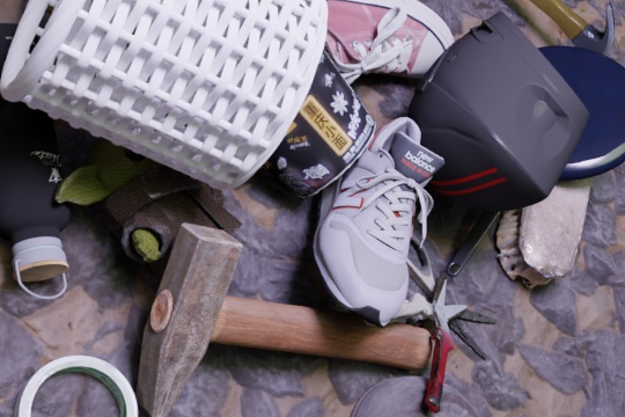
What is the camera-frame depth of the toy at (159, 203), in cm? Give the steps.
Opposite edges: (62, 147), (240, 226)
Real span across the view ≈ 16.7 cm
Span in the image = √((240 − 62)² + (226 − 147)²) = 195 px
Focal length ≈ 1060 px
Distance = focal length × real span ÷ span in the image = 1060 × 16.7 ÷ 195 = 90.8 cm
